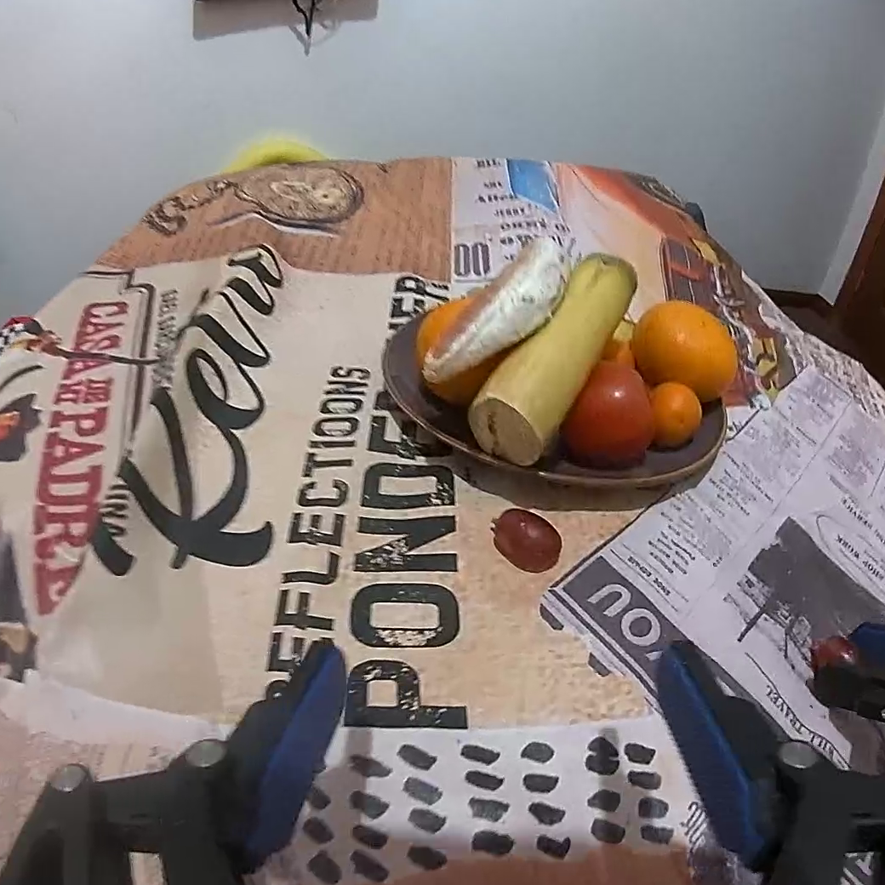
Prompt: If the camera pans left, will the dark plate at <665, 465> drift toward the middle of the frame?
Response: no

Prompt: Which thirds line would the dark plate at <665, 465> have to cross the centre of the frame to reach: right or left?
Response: left

